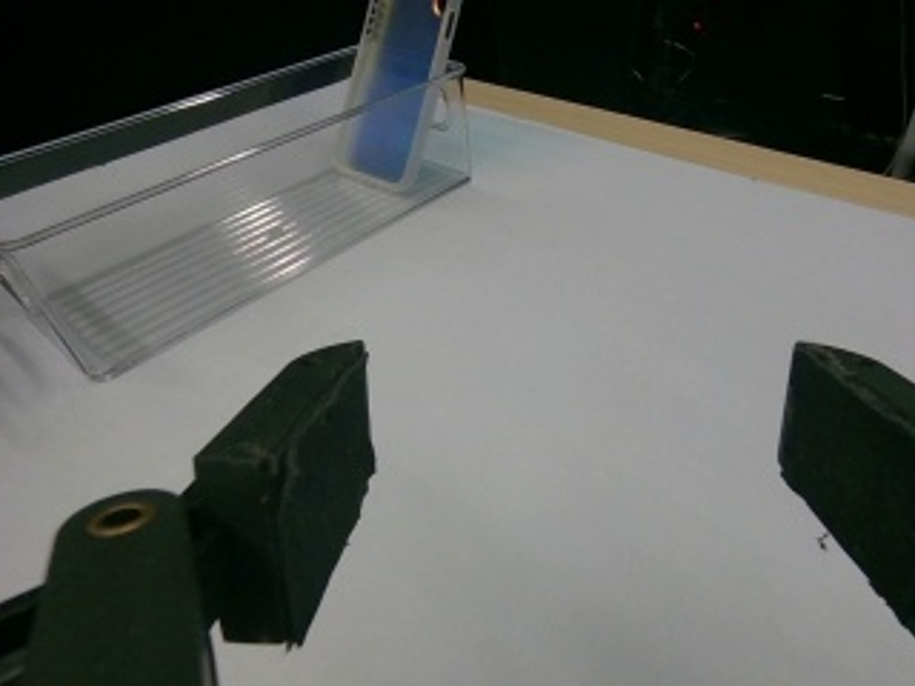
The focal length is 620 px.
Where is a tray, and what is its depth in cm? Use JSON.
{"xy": [141, 221], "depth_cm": 28.5}
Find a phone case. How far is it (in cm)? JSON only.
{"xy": [398, 124], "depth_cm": 38.0}
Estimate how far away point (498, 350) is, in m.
0.284
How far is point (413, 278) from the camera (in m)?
0.330
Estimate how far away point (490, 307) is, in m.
0.308
